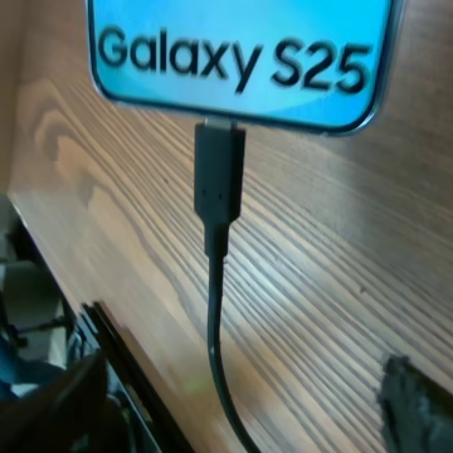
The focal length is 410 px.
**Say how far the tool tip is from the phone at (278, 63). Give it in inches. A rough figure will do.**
Estimated at 3 inches.

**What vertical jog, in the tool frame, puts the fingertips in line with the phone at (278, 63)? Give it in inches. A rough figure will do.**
Go 3 inches up.

